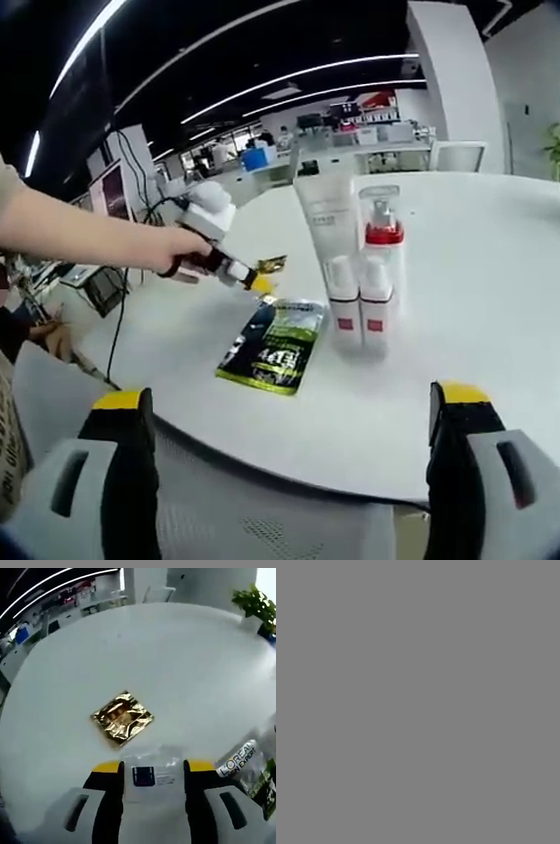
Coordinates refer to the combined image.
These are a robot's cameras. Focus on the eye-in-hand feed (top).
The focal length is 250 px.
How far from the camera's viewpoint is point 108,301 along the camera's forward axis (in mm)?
573

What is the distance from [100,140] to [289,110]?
18.178 feet

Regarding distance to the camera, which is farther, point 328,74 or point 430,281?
point 328,74

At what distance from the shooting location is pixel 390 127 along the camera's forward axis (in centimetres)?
236.8

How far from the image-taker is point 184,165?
190.84 inches

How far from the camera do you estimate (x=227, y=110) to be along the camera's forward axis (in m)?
4.46

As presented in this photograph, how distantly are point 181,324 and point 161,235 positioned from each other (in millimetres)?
192

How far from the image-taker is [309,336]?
306 mm

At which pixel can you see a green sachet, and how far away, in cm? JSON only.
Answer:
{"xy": [273, 346], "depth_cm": 30.9}

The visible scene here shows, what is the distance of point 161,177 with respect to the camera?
368.2 cm

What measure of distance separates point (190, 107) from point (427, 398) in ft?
18.48

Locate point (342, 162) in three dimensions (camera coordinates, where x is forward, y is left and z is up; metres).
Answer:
(2.196, -0.613, 1.173)

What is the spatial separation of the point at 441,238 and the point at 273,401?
1.416 feet

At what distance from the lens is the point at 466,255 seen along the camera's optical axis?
1.132 ft

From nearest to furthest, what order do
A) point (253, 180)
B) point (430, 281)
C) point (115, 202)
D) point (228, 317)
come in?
point (430, 281) < point (228, 317) < point (115, 202) < point (253, 180)

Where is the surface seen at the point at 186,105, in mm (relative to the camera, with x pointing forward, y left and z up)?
(3812, 1960, 3549)

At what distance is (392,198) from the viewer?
0.20 metres

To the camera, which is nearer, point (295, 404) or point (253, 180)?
point (295, 404)
